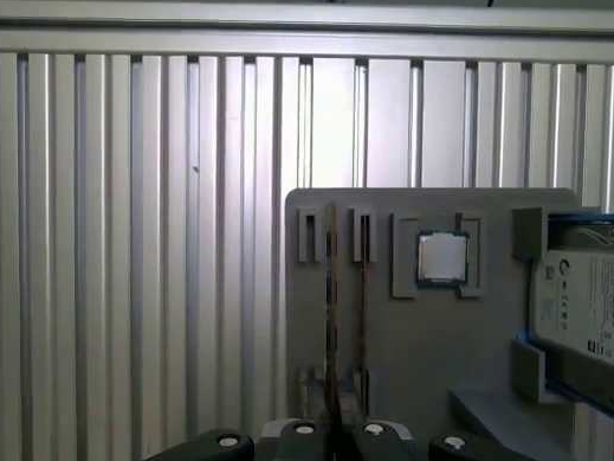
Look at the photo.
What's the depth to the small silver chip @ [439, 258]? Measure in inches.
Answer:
12.4 inches
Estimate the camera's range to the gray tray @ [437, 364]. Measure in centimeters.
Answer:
32.6 centimeters
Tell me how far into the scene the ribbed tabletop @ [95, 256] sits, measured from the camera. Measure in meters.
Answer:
0.327 meters
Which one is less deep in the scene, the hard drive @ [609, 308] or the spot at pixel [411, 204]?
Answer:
The hard drive @ [609, 308]
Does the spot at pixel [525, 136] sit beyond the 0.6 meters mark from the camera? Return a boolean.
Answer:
False
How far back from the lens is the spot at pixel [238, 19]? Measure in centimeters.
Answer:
32.6 centimeters
